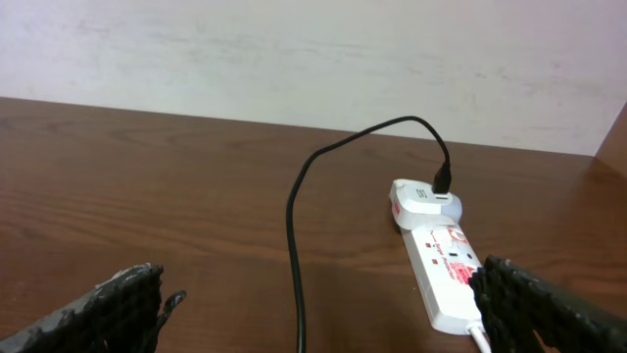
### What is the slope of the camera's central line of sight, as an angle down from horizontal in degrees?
32

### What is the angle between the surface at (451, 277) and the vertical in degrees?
89

